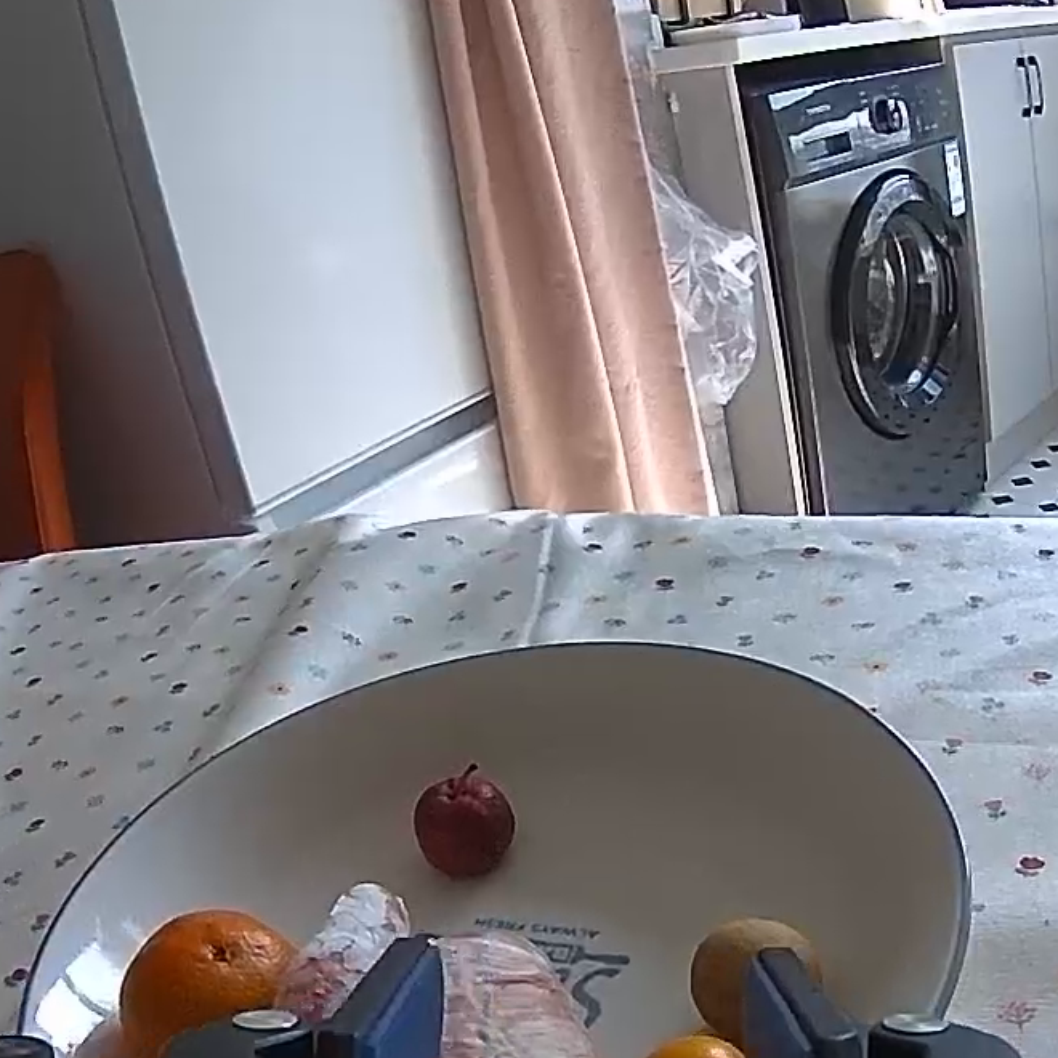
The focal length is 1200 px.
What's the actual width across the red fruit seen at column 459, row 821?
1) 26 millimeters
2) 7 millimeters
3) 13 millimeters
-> 1)
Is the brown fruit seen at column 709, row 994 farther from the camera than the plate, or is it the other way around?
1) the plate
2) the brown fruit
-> 1)
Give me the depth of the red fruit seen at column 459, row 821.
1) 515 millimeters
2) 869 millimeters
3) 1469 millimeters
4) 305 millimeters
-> 4)
